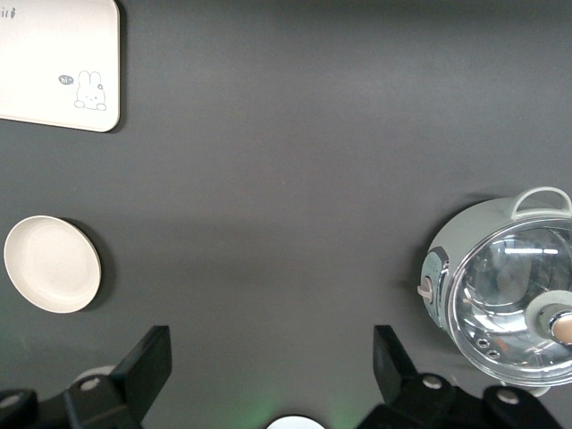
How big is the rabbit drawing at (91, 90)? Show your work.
Actual span ≈ 6.1 cm
Opposite edges: (90, 108), (94, 72)
Span in pixels = √((94 - 90)² + (108 - 72)²) = 36 px
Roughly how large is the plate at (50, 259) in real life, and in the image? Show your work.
Actual span ≈ 20.3 cm
Opposite edges: (14, 226), (89, 301)
Span in pixels = √((89 - 14)² + (301 - 226)²) = 106 px
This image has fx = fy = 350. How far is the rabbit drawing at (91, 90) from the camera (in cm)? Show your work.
Distance from the camera = focal length · actual span / span in pixels = 350 · 6.1 / 36 = 59.3 cm
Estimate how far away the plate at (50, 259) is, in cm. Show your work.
Distance from the camera = focal length · actual span / span in pixels = 350 · 20.3 / 106 = 67.0 cm
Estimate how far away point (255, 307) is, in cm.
65.1
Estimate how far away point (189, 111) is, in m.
0.579
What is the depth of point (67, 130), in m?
0.615
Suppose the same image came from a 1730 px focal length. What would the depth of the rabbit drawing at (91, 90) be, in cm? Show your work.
Distance from the camera = focal length · actual span / span in pixels = 1730 · 6.1 / 36 = 293.1 cm
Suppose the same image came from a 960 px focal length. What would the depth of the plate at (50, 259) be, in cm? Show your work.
Distance from the camera = focal length · actual span / span in pixels = 960 · 20.3 / 106 = 183.8 cm
